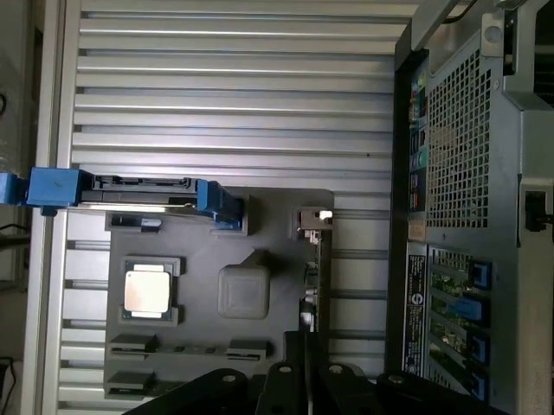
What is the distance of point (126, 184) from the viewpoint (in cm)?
18.7

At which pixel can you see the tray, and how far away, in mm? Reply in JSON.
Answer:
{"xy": [199, 260], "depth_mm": 334}

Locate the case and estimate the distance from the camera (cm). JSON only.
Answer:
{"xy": [450, 130], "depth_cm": 24.2}

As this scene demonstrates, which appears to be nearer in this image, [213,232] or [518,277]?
[518,277]

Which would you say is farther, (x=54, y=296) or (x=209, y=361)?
(x=54, y=296)

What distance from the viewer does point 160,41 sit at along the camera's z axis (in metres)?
0.354

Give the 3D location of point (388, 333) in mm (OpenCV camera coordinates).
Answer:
(105, 114, 318)

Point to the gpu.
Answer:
(318, 276)

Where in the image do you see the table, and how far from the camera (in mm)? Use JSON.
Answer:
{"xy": [234, 86], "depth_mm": 350}

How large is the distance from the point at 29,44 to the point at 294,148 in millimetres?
1256

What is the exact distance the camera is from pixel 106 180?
189 millimetres

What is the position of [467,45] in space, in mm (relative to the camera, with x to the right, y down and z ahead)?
(126, -110, 223)

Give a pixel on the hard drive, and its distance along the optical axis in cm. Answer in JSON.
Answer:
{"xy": [130, 187], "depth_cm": 18.9}

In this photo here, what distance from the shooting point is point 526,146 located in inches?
6.53

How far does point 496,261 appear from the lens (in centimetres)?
18.2

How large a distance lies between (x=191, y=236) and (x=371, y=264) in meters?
0.180

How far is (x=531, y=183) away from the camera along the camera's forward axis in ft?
0.542

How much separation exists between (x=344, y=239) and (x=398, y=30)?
0.726ft

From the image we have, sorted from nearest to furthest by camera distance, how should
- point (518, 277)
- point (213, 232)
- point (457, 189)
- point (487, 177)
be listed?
1. point (518, 277)
2. point (487, 177)
3. point (457, 189)
4. point (213, 232)

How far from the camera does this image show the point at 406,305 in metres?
0.316

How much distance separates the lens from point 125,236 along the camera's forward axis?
33.7 cm

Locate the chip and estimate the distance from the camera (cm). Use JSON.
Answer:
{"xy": [147, 289], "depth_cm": 32.0}

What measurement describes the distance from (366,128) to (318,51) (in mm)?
94
